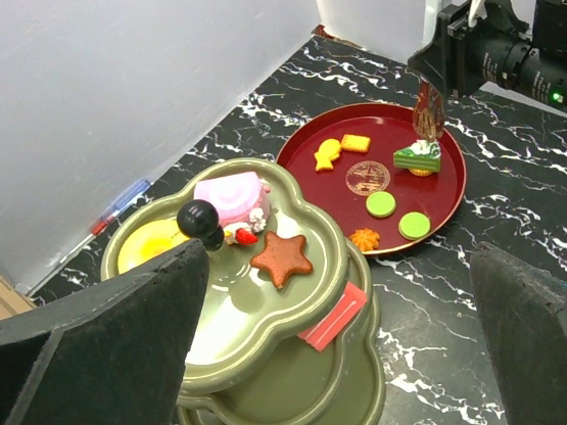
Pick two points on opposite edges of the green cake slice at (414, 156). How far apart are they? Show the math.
True size ≈ 7.0 cm
Edges: (393, 156), (439, 156)
Size in pixels = 439 - 393 = 46 px
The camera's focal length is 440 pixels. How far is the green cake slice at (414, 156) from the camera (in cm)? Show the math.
Distance = focal length × true size / size in pixels = 440 × 7.0 / 46 = 67.0 cm
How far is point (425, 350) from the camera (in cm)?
54.8
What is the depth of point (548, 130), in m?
0.744
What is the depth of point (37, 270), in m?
0.663
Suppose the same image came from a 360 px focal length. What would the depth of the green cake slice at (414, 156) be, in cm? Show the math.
Distance = focal length × true size / size in pixels = 360 × 7.0 / 46 = 54.8 cm
